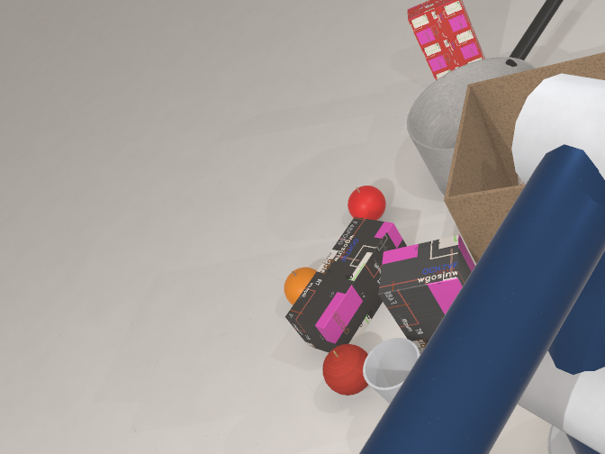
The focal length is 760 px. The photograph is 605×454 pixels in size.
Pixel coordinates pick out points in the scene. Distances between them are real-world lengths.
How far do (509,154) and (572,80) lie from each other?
1.330ft

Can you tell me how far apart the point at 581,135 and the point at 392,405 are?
0.237 meters

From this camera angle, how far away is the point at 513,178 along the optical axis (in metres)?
1.014

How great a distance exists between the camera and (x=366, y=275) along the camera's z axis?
1022 mm

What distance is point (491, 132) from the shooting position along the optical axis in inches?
38.02

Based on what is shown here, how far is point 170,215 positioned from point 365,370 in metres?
0.729

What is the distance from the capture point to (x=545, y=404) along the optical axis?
0.653 m

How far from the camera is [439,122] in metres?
1.188

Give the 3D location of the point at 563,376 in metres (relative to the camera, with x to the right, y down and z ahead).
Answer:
(0.222, 0.128, 0.637)

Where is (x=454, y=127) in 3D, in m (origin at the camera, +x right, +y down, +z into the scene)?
(0.243, -0.160, 1.207)

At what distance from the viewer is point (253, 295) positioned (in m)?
1.200

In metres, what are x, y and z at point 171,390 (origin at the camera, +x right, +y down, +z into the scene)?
(-0.196, 0.245, 1.139)

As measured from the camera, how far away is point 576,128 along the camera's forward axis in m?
0.549

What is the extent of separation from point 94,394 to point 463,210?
0.712 meters

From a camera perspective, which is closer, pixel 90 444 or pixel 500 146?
pixel 500 146

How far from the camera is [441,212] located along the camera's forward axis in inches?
44.23

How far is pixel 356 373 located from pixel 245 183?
601 millimetres

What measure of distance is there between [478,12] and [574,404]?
3.345 feet

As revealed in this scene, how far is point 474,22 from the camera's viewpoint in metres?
1.445
